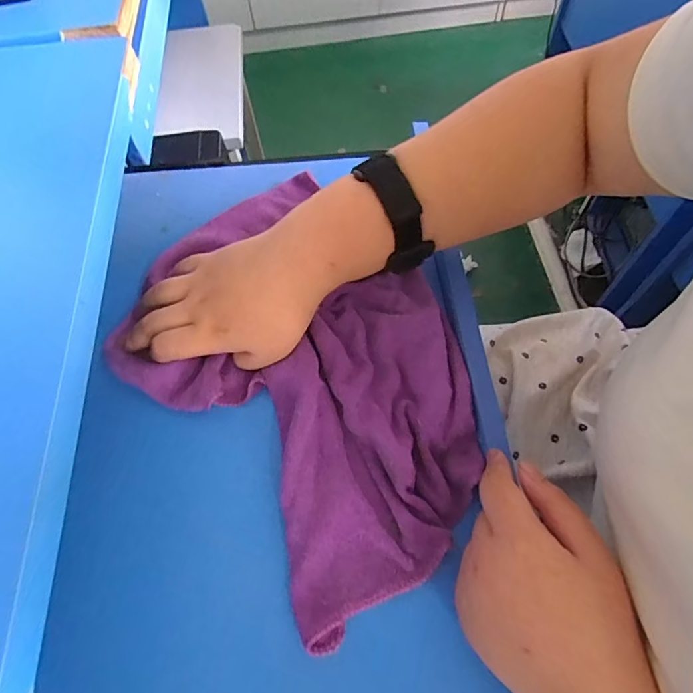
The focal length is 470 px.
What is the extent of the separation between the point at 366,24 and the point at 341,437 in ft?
5.781

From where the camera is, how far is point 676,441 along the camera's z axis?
0.210 metres

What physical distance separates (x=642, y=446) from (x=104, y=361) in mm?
351

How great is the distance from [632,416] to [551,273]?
3.213 ft

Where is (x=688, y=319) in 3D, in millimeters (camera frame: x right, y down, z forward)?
(162, -13, 220)

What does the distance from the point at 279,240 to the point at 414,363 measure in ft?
0.430

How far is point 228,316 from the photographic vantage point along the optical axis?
0.308 metres

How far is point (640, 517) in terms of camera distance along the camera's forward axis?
22.2 cm

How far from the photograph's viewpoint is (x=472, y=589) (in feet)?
0.792

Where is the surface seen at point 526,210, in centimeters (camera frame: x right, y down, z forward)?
(12.4, -9.4, 32.2)

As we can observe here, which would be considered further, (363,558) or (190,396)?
(190,396)

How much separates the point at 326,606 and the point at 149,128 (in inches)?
20.13

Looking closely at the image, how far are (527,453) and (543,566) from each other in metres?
0.175

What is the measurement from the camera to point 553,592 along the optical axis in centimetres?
21.9

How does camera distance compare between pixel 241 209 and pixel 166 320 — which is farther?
pixel 241 209

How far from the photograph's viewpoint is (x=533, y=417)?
394 millimetres

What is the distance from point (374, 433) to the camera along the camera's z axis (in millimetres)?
304

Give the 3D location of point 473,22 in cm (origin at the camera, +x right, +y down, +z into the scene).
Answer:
(45.6, -116.0, 166.8)

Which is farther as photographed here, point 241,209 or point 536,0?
point 536,0

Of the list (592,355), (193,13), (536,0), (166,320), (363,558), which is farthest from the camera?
(536,0)

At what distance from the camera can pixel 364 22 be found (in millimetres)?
1615

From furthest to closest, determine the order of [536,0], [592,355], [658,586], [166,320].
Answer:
[536,0] → [592,355] → [166,320] → [658,586]

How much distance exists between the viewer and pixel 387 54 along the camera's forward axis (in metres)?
1.632
